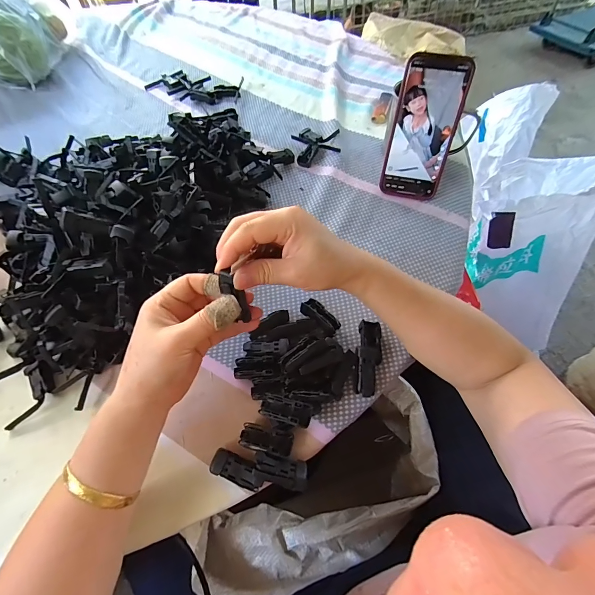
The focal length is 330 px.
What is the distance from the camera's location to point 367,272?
0.27 m

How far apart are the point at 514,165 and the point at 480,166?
0.522ft

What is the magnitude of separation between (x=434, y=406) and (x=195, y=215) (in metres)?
0.42

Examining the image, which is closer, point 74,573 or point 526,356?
point 74,573

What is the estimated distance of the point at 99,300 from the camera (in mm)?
320

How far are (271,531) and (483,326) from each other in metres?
0.39

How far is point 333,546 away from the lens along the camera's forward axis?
17.67 inches

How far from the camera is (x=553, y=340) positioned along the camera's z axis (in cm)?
122.5

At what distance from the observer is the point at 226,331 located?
0.29 metres

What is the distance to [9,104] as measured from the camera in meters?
0.61

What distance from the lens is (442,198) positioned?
1.502 feet

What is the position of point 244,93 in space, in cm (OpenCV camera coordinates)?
(-9.8, -37.9, 61.1)

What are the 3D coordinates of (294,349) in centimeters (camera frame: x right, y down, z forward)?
(-0.3, 5.0, 31.5)

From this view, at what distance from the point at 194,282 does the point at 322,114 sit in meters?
0.45

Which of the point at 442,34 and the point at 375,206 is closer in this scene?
the point at 375,206

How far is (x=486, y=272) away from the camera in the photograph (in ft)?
2.89

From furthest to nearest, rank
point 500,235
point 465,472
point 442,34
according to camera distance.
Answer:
1. point 442,34
2. point 500,235
3. point 465,472

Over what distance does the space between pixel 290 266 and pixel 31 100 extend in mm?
696

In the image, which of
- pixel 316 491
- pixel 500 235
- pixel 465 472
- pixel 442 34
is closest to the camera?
pixel 465 472

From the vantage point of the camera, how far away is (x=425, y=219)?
437 millimetres

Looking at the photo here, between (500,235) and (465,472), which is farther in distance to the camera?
(500,235)

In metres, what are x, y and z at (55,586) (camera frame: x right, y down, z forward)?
(-0.163, 0.194, 0.221)

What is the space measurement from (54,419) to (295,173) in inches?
16.50
